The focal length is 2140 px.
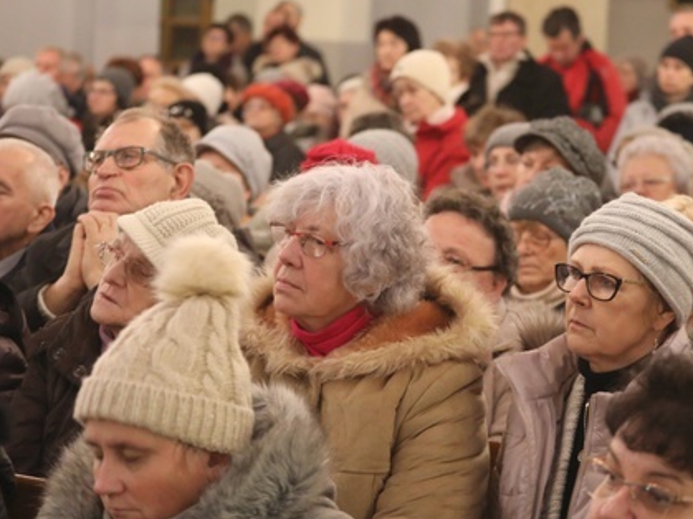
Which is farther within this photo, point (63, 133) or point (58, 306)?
point (63, 133)

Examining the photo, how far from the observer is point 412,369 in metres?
4.35

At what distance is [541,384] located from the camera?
14.5 feet

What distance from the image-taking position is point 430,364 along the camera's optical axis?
437 cm

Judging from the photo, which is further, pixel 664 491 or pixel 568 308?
pixel 568 308

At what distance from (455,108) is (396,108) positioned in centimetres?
105

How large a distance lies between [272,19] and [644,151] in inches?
356

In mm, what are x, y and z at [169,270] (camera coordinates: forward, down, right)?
(3579, 18, -296)

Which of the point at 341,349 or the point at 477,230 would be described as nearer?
the point at 341,349

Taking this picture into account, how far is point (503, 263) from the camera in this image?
5.60 m

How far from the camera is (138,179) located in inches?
234

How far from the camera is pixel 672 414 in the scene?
3.18m

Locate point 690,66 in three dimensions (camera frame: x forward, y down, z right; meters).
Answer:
(11.92, -1.08, 1.92)

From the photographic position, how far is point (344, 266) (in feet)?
14.6

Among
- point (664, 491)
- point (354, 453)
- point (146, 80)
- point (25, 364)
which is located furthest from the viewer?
point (146, 80)

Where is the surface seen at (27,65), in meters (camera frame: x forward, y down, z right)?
(14.08, -1.28, -2.10)

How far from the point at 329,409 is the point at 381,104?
746 centimetres

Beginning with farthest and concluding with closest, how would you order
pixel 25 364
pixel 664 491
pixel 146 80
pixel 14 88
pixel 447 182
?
pixel 146 80 > pixel 14 88 > pixel 447 182 > pixel 25 364 > pixel 664 491

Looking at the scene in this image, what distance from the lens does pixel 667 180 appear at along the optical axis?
7656 mm

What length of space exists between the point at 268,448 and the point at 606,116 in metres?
8.35

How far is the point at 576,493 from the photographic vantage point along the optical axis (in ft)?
14.1

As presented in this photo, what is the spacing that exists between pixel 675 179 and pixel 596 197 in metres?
1.28

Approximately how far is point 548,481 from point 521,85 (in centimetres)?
691
